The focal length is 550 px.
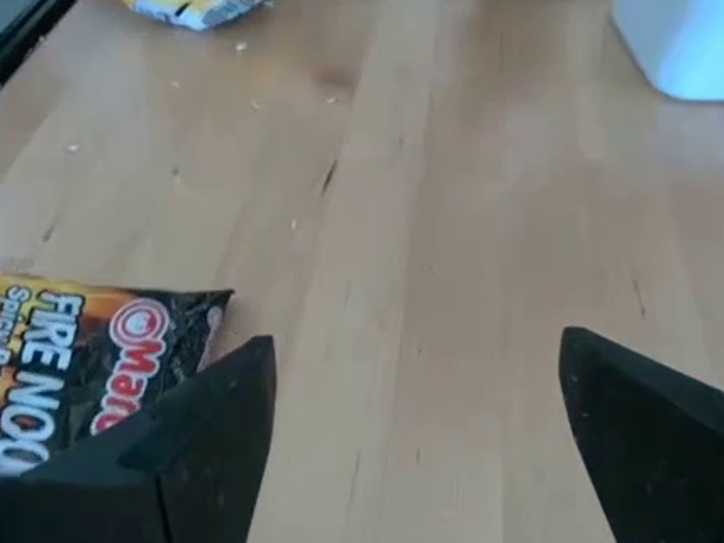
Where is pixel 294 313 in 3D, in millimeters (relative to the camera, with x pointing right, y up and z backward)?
(-32, -20, -261)

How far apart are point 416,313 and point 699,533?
195mm

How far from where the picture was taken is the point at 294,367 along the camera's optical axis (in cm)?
24.4

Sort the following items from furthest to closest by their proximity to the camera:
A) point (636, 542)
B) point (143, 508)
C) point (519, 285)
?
point (519, 285) > point (636, 542) > point (143, 508)

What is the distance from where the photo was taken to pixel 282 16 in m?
0.410

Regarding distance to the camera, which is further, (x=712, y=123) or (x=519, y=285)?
(x=712, y=123)

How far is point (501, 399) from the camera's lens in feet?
0.778

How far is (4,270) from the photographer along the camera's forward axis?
272mm

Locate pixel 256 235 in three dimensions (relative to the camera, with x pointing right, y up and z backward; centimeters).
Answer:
(-5.5, 1.9, -28.8)

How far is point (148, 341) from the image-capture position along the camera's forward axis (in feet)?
0.713

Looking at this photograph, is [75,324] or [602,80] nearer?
[75,324]

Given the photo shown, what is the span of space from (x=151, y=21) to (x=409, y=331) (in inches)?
12.40

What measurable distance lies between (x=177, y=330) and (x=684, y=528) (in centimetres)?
19.3

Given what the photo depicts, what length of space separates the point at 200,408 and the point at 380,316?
19.0 centimetres

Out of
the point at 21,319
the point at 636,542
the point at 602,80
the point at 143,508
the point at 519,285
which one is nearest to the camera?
the point at 143,508

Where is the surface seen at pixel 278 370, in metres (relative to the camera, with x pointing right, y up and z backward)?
(-0.037, -0.044, -0.243)

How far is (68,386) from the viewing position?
20.1 centimetres

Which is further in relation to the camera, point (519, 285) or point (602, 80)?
point (602, 80)

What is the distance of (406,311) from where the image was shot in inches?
10.32

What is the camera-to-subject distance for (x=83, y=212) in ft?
0.969

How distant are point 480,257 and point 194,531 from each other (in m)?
0.234

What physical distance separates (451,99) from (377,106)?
0.049 meters

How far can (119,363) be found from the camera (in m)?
0.210
